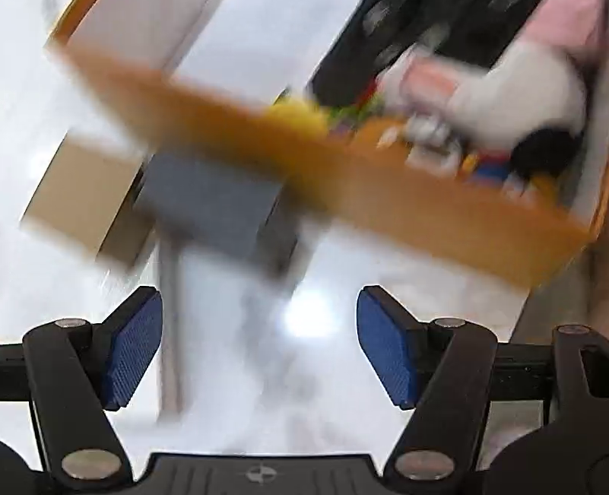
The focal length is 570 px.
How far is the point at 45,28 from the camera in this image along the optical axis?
0.429 meters

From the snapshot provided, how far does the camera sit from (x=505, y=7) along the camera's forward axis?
0.426ft

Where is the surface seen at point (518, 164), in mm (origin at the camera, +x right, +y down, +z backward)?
(113, -41, -283)

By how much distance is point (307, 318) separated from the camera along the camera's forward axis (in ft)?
1.087

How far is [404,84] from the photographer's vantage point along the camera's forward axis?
31.5cm

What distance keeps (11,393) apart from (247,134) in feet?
0.646

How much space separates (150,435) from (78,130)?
0.226 metres

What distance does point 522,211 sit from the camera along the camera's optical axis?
217 mm

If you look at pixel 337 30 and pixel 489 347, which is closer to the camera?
pixel 489 347

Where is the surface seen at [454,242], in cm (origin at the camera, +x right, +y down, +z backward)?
(7.6, -0.1, -28.4)

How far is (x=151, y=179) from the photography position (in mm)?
292

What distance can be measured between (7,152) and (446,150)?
1.059ft

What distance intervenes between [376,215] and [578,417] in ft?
0.756

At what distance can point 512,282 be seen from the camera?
0.991 ft

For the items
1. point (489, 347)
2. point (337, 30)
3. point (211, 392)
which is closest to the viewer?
point (489, 347)

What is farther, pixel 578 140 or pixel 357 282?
pixel 357 282

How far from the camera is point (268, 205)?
280 mm

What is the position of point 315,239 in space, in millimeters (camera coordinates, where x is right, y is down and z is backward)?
(6, -5, -345)

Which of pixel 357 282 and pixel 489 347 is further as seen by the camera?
pixel 357 282

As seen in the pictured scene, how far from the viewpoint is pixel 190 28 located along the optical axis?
1.241ft

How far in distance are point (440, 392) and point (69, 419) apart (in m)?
0.054

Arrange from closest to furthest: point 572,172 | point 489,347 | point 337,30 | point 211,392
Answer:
point 489,347 < point 572,172 < point 211,392 < point 337,30
